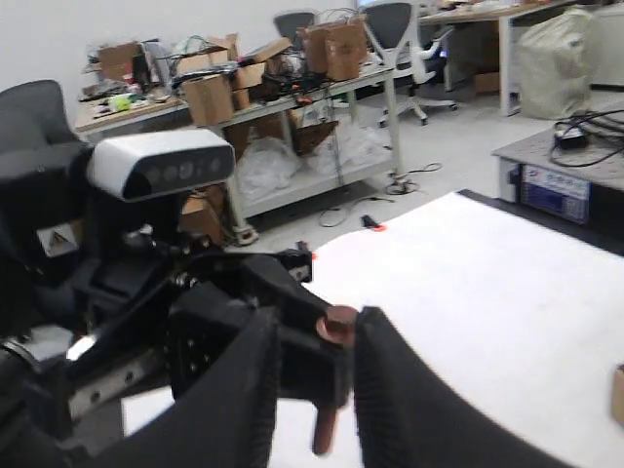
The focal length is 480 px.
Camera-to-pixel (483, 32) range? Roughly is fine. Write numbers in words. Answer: Thirteen feet
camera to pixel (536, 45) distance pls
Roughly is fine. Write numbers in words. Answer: Ten feet
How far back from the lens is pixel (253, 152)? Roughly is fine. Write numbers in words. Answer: Nine feet
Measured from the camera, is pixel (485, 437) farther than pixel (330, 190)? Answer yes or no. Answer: No
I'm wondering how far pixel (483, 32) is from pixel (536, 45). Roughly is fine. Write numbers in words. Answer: Three feet
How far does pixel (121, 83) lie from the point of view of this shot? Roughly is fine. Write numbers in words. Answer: Eleven feet
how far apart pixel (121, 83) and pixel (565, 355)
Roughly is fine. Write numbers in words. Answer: Eleven feet
